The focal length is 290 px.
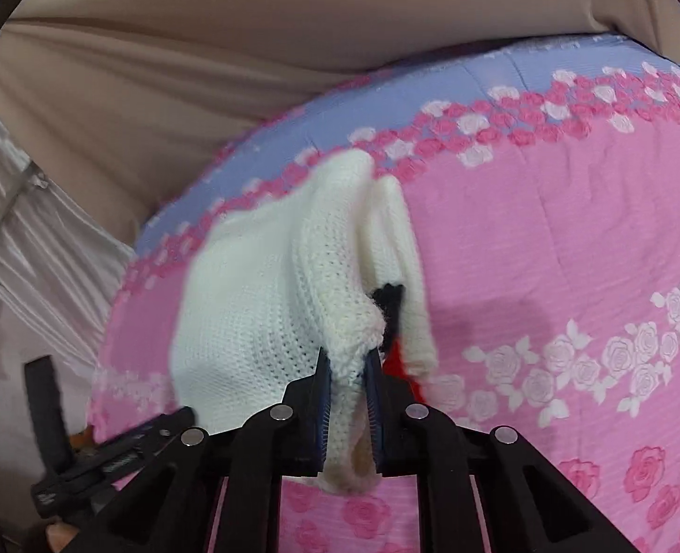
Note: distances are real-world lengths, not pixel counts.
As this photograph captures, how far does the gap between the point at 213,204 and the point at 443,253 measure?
436mm

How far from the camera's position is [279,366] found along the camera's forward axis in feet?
0.507

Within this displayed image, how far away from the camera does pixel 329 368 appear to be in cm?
11.2

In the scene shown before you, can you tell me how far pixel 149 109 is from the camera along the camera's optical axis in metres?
0.420

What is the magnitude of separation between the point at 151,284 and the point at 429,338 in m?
0.538

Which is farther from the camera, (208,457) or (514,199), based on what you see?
(514,199)

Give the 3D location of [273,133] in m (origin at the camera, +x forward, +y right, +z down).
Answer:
(0.512, -0.133, -0.283)

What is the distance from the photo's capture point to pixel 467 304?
0.632ft

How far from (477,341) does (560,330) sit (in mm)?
60

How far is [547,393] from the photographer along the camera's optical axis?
0.137 metres

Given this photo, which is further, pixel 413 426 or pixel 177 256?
pixel 177 256

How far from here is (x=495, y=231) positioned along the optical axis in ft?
0.671

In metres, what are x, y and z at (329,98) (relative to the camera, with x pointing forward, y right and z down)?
(0.469, -0.022, -0.333)

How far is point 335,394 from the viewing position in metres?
0.116

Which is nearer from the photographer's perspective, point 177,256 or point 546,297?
point 546,297

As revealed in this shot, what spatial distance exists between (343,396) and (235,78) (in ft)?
1.812

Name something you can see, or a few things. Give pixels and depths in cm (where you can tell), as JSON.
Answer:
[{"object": "blue band", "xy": [441, 87]}, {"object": "garment", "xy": [253, 306]}, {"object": "sheet", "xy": [559, 227], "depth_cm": 17.5}]

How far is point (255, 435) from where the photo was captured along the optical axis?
0.068 metres
